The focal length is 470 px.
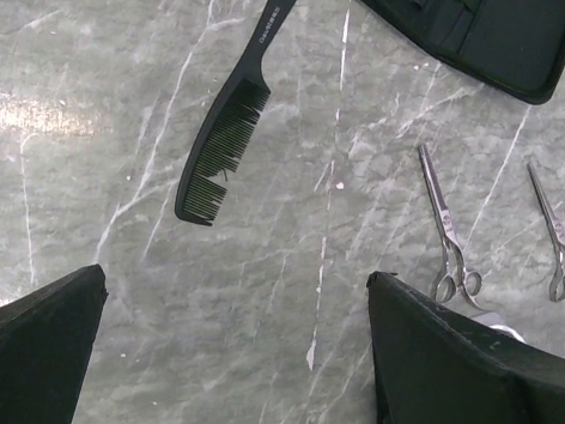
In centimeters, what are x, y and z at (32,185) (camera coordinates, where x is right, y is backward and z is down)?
(-16.4, -29.7, -1.8)

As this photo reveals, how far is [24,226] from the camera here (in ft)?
0.974

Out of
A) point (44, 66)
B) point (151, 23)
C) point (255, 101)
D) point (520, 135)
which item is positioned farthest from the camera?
point (520, 135)

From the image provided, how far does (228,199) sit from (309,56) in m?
0.127

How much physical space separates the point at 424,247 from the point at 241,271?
167mm

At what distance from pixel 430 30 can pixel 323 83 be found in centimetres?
10.6

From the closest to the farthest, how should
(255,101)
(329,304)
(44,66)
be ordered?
(44,66)
(255,101)
(329,304)

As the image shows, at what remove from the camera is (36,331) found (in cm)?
9.9

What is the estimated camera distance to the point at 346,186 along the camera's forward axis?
384mm

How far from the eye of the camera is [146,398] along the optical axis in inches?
13.10

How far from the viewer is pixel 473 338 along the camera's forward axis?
92mm

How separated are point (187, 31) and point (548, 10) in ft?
1.025

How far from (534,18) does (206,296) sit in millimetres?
363

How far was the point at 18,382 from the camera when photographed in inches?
3.62

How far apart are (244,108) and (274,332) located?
174mm

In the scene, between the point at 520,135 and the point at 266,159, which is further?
the point at 520,135

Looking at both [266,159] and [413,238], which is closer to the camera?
[266,159]

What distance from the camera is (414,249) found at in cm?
41.2

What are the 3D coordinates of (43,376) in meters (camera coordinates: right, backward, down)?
(-0.055, -0.103, 0.038)

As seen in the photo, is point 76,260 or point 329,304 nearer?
point 76,260

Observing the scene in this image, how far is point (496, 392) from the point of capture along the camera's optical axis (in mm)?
73

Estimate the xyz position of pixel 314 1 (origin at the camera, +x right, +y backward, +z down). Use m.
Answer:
(0.024, -0.365, -0.161)

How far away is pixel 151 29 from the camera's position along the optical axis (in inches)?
12.61
